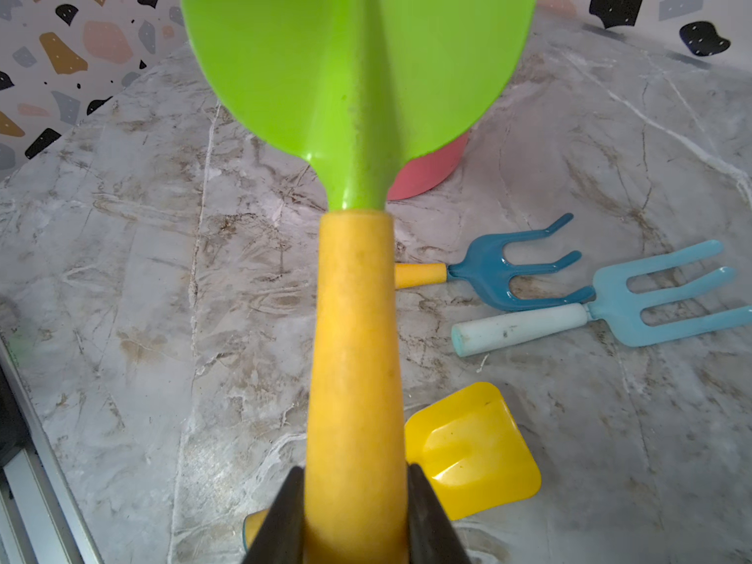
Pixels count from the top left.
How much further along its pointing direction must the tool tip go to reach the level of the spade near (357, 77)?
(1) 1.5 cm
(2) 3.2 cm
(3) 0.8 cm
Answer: 2
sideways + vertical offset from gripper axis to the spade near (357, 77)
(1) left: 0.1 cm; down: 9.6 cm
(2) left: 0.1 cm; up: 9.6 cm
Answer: 2
